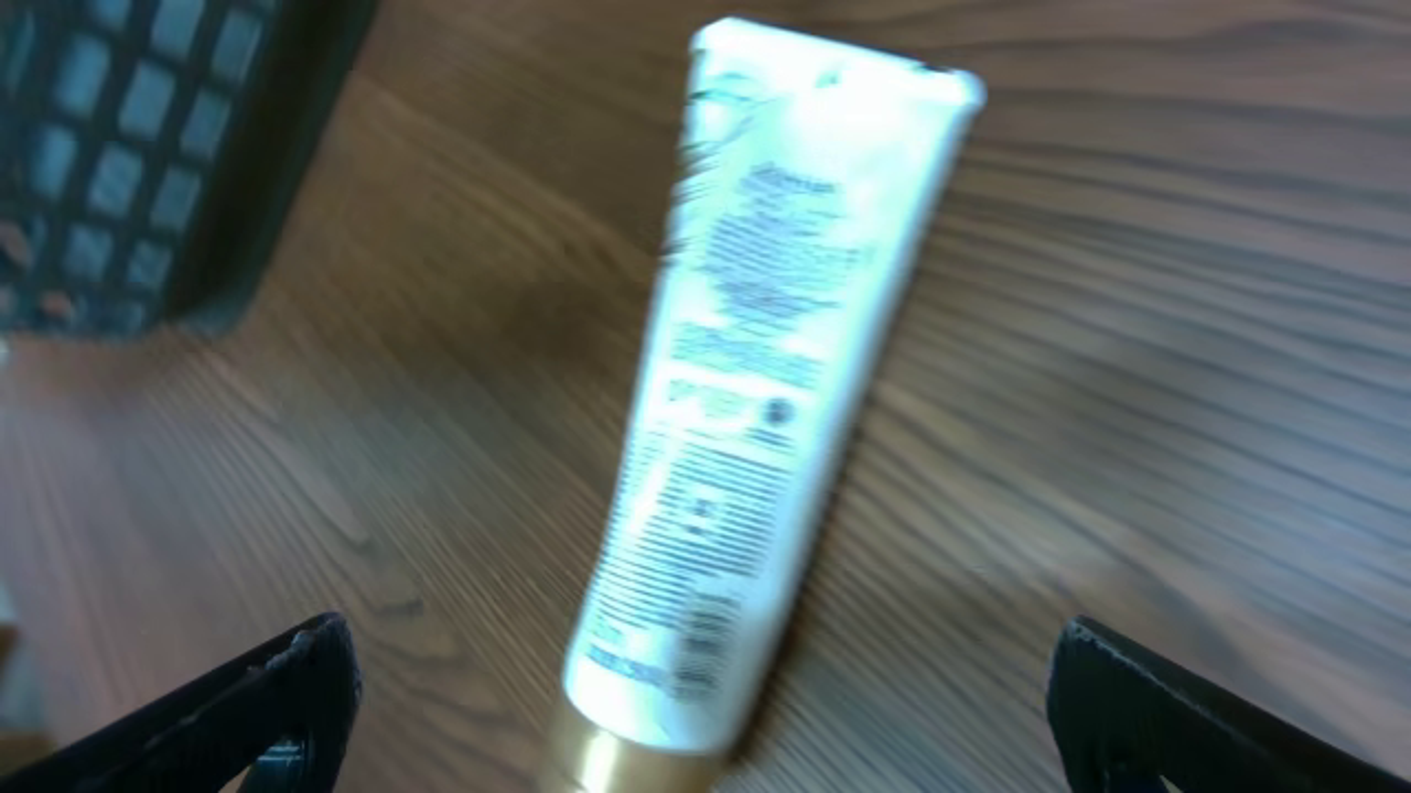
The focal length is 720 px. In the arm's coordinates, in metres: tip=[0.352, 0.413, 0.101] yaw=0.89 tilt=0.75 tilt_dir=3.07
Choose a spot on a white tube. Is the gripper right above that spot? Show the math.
White tube: at (825, 122)
Where the gripper would land: (895, 585)
Error right in the picture ≈ -0.007 m
Error up in the picture ≈ 0.122 m
Picture right, in the arm's axes = (cos(yaw), sin(yaw)) = (cos(0.89), sin(0.89)) = (0.629, 0.777)
Picture up, in the arm's axes = (-sin(yaw), cos(yaw)) = (-0.777, 0.629)
Move = error right × picture right + error up × picture up = -0.007 × (0.629, 0.777) + 0.122 × (-0.777, 0.629) = (-0.099, 0.071) m
New position = tip + move = (0.352, 0.413) + (-0.099, 0.071) = (0.253, 0.484) m
Length of the move = √((-0.099)² + 0.071²) = 0.122 m
Lined up (within 0.02 m)? 0.122 ≥ 0.02, so no
